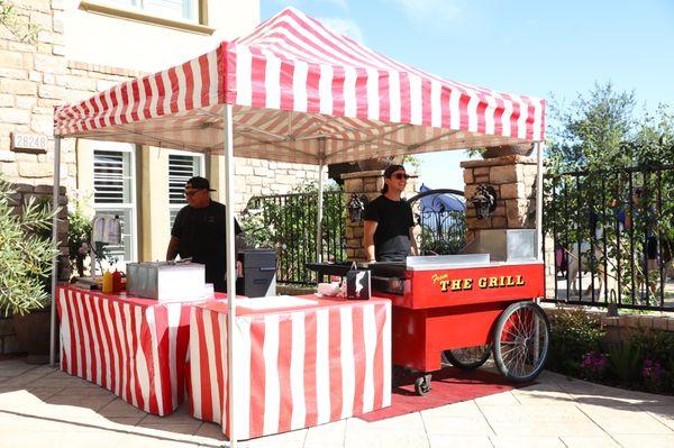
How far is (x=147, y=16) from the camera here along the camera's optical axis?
31.9 ft

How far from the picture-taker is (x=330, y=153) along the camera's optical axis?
832 cm

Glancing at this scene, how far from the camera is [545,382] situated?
6.01 meters

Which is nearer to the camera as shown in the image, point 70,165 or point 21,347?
point 21,347

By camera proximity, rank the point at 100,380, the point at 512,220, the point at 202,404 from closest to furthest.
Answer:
the point at 202,404
the point at 100,380
the point at 512,220

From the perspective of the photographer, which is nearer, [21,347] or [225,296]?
[225,296]

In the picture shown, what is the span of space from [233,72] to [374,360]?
89.6 inches

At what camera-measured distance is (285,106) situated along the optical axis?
4391 millimetres

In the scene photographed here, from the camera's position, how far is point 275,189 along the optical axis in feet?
37.3

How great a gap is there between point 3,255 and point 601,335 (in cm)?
490

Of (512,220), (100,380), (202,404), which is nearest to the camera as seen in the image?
(202,404)

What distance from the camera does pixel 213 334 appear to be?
4.57 m

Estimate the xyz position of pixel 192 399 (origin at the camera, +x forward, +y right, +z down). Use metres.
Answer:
(4.90, -1.02, 1.24)

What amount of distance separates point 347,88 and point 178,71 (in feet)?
3.71

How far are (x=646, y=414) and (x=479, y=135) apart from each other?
2900mm

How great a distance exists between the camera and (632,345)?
592cm

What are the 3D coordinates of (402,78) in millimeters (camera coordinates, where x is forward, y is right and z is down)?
(4953, 469, -1042)

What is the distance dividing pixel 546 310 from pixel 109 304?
13.2ft

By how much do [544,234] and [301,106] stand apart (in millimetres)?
3653

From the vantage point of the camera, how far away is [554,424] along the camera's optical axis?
15.6 ft

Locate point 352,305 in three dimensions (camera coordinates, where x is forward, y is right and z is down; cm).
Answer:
(488, 11, 58)

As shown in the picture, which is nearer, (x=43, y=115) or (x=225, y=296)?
(x=225, y=296)

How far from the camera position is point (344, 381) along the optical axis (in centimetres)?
485
